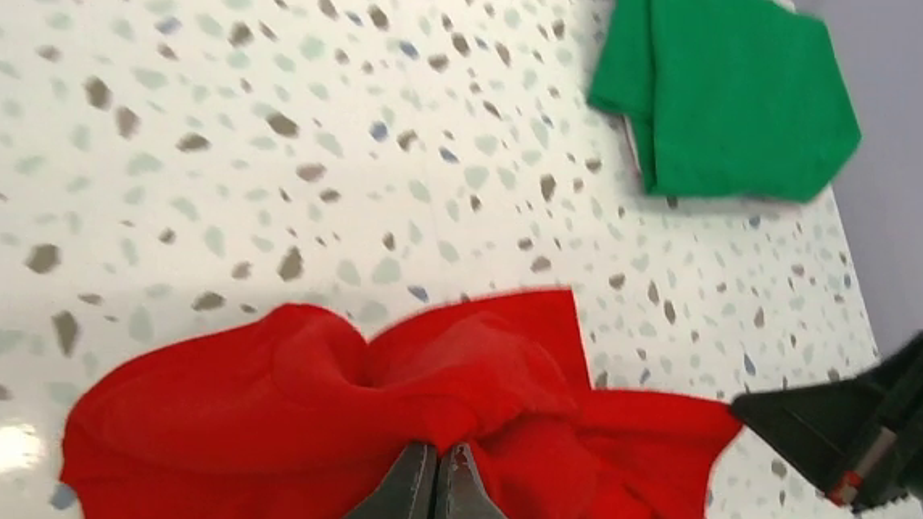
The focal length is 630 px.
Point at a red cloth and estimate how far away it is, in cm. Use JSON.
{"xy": [616, 474], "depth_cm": 39.1}
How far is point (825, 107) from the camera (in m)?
0.589
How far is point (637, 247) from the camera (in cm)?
55.9
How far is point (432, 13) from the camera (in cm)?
51.2
